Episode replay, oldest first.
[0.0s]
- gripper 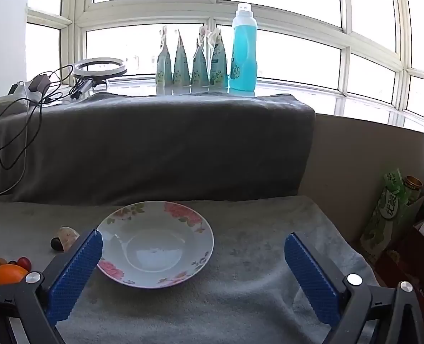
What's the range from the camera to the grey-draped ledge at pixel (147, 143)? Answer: 15.5 inches.
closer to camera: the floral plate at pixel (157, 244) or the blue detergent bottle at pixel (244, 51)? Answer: The floral plate is the nearer one.
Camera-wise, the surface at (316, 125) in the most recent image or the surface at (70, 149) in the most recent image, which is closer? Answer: The surface at (70, 149) in the most recent image is nearer.
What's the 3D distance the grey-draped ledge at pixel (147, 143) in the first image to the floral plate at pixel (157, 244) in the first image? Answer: I'd say 7.2 inches.
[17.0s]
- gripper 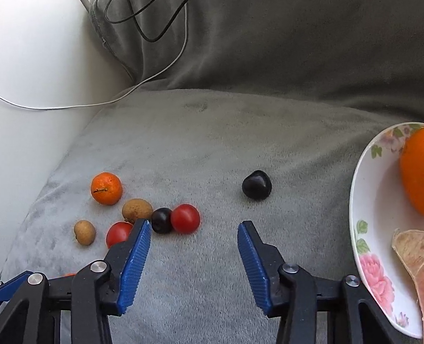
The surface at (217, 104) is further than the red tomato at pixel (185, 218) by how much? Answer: About 3.6 inches.
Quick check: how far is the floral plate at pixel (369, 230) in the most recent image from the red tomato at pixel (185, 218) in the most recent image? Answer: Roughly 5.7 inches.
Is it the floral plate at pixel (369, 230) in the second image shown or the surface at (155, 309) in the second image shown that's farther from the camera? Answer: Farther: the surface at (155, 309) in the second image shown
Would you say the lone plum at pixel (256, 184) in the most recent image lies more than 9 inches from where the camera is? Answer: No
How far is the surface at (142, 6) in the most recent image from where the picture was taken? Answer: Somewhere near 9.3 inches.
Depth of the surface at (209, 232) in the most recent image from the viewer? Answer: It's roughly 7.2 inches from the lens.
